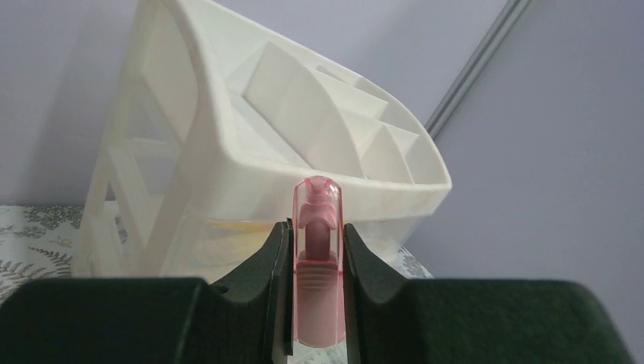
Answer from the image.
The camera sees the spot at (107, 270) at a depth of 0.23 m.
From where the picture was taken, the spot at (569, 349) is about 0.03 m away.
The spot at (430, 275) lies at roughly 0.64 m from the camera.
